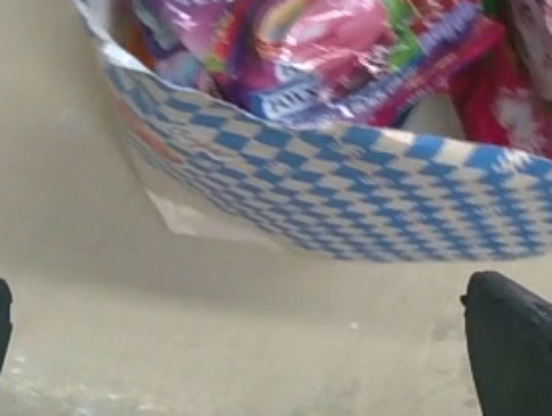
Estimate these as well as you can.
How far is the spot at (206,302) located from the spot at (20,359), in cm? Answer in JSON. -> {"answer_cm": 12}
So which is further, the spot at (173,6) or the spot at (246,272)? Answer in JSON. -> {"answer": "spot at (246,272)"}
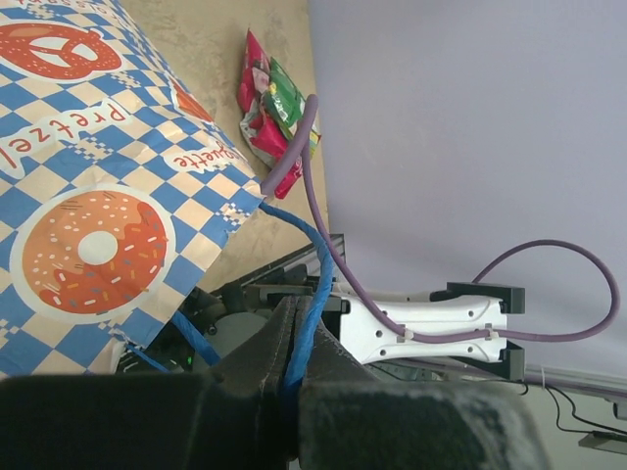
How far is the spot at (29,352) located from the spot at (154,147), in cm? Answer in JSON. -> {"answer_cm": 9}
So which is further, the spot at (29,352) or the spot at (193,165)? Answer in JSON. -> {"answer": "spot at (193,165)"}
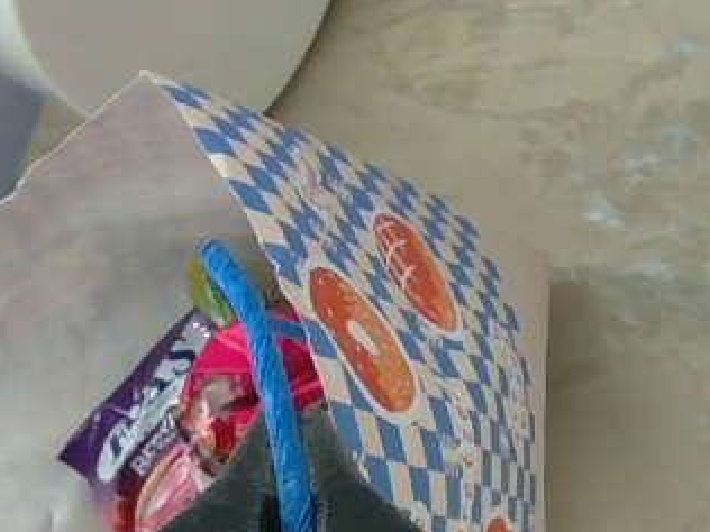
How far is the spot at (358,497) located from the spot at (636,25), in cm? Answer in JSON. -> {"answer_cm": 48}
So which is further, the spot at (605,405) or the spot at (25,162)? Answer in JSON. -> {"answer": "spot at (25,162)"}
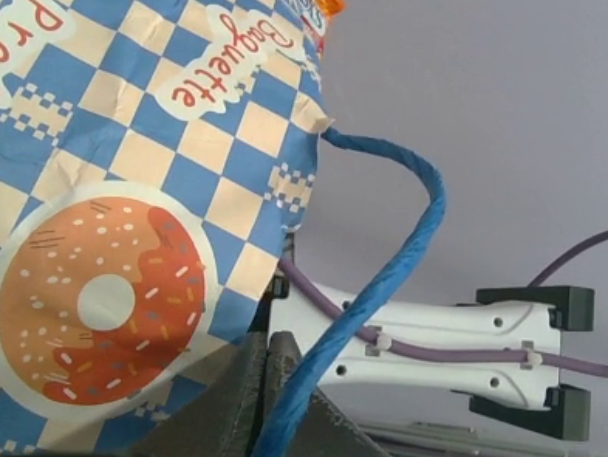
How far is the spot at (204,446) located from the spot at (461,75), in cm? Answer in JSON. -> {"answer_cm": 81}
So which is further, the spot at (539,358) or the spot at (204,446)? Answer in JSON. -> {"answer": "spot at (539,358)"}
